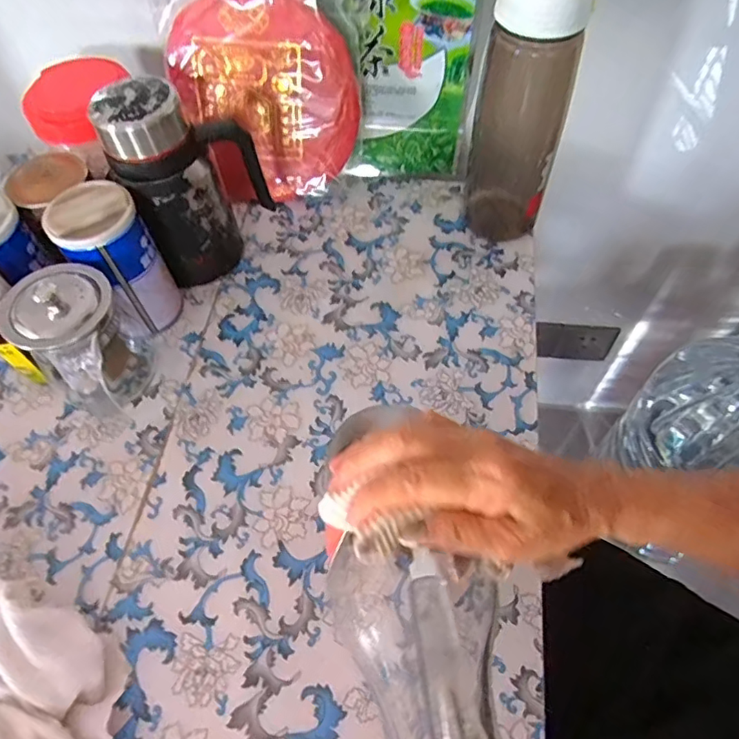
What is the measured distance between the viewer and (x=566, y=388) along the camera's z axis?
0.995 meters

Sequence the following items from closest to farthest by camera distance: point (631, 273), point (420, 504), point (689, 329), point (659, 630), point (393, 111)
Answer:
1. point (420, 504)
2. point (659, 630)
3. point (393, 111)
4. point (631, 273)
5. point (689, 329)

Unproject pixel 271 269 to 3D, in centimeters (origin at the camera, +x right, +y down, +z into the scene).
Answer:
(-9.5, -9.7, 53.9)

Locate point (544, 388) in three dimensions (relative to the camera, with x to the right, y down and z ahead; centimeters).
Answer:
(31.7, 3.4, 101.0)

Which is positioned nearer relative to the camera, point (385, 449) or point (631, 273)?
point (385, 449)

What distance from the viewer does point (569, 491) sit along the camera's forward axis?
0.278 m

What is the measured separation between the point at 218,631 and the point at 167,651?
0.113ft

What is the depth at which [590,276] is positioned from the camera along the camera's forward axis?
28.99 inches

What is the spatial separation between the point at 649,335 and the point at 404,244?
18.98 inches

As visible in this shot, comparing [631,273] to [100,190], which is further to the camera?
[631,273]

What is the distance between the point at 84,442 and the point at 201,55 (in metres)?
0.355

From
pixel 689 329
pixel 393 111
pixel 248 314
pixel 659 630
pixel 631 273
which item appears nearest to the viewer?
pixel 659 630

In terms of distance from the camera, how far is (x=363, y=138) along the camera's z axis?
58.2 centimetres

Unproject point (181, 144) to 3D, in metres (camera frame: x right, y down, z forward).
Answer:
(-0.149, -0.179, 0.442)

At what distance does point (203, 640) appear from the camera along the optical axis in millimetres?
370

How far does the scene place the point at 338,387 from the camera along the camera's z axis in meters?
0.467

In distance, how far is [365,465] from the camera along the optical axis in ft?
0.939

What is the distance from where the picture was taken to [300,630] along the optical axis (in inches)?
14.54

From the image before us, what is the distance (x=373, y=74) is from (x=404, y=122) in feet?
0.196

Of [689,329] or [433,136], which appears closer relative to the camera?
[433,136]

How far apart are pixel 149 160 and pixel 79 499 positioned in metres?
0.267

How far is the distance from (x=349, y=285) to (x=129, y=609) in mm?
318

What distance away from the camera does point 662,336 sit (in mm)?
829
